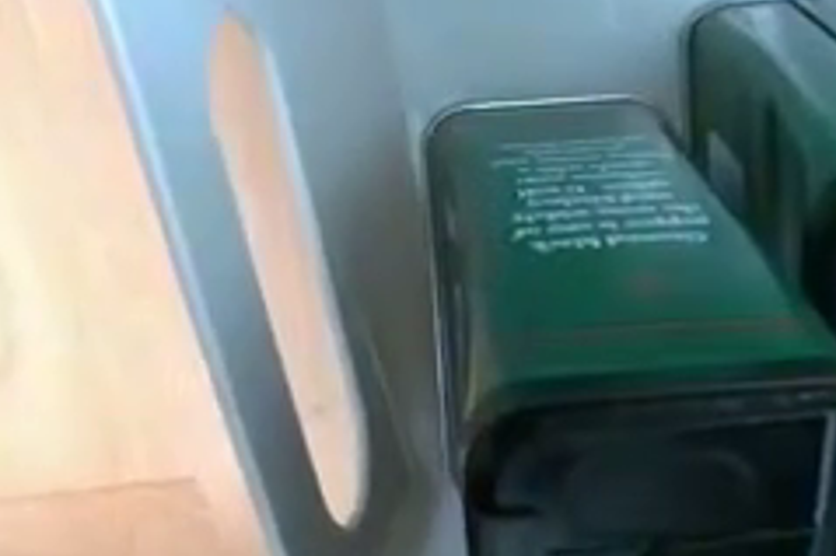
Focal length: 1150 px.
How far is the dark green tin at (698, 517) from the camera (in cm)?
8.1
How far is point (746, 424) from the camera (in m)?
0.077
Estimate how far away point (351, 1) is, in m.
0.154
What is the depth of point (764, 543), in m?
0.081
